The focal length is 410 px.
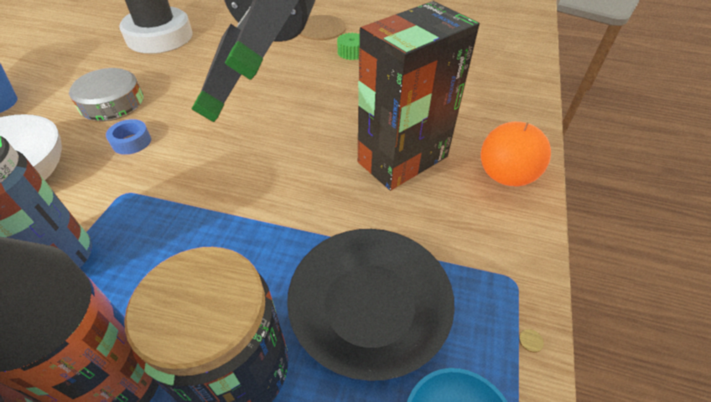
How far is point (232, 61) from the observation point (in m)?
0.269

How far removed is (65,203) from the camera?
18.11 inches

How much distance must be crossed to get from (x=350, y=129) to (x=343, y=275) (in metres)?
0.229

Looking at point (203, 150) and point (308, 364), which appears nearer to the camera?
point (308, 364)

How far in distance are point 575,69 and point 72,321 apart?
215.7 centimetres

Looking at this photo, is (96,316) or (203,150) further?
(203,150)

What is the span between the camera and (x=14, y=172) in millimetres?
320

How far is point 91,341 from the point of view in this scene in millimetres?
247

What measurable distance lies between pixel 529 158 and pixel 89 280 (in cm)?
40.4

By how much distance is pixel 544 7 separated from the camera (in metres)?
0.807

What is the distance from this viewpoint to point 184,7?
0.793 metres

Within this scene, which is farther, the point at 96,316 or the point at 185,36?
the point at 185,36

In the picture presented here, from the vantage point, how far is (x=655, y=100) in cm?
174.6

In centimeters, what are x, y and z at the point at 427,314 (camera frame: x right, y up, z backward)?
(6.4, -10.1, -36.3)

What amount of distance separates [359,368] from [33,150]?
48.0 centimetres

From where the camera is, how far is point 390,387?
1.089 feet

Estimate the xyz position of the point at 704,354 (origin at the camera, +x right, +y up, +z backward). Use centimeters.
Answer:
(87.3, -38.5, -102.5)
